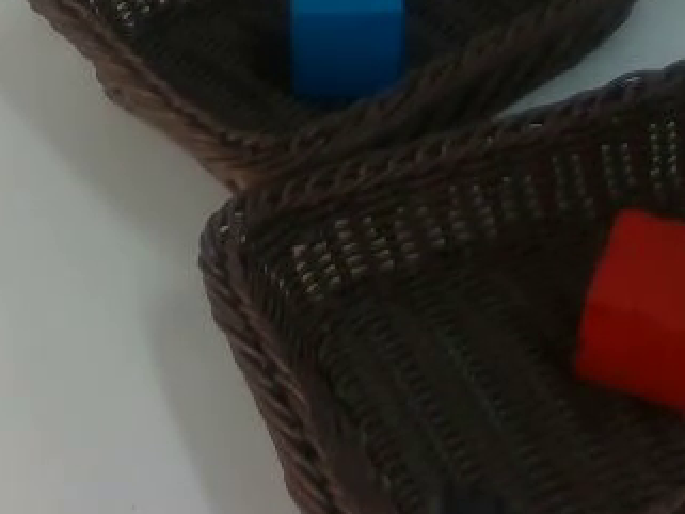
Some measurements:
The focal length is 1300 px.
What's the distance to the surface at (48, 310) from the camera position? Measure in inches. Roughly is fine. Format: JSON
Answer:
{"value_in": 21}
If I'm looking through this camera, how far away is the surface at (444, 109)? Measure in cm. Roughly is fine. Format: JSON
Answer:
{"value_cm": 56}
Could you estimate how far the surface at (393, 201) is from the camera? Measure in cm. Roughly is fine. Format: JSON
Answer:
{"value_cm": 52}
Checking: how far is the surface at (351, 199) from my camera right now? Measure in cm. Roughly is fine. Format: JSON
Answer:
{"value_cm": 51}
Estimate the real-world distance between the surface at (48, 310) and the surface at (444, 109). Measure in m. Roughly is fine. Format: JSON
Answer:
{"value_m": 0.19}
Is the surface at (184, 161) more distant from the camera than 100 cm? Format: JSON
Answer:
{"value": false}
